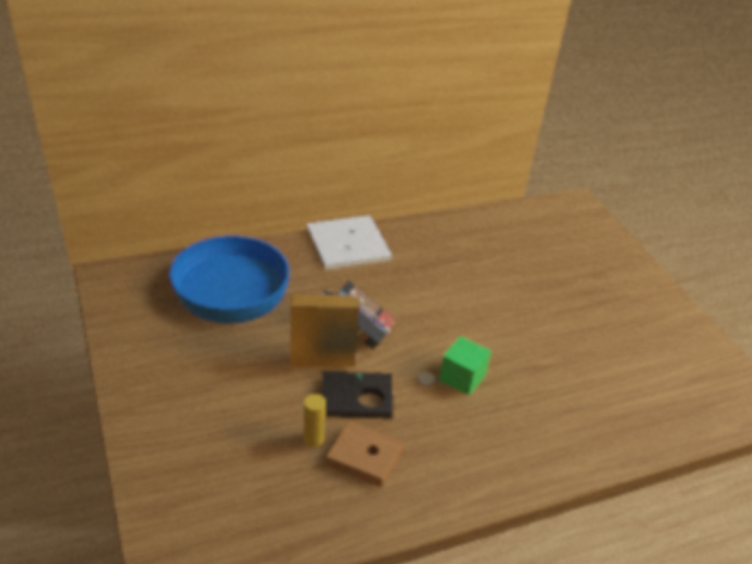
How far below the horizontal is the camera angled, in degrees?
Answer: 39
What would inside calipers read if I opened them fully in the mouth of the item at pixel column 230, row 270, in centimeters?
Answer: 14.2
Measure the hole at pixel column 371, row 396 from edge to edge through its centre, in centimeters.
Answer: 3.1
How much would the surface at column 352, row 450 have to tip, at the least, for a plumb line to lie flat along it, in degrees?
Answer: 90
